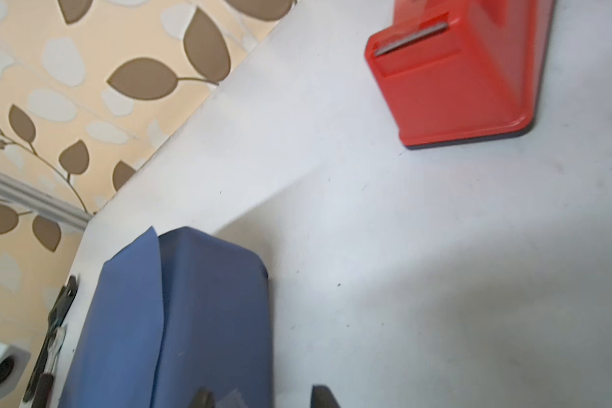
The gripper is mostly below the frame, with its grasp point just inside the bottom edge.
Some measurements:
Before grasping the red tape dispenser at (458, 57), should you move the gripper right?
yes
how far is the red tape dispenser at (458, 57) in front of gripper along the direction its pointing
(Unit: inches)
3.2 in
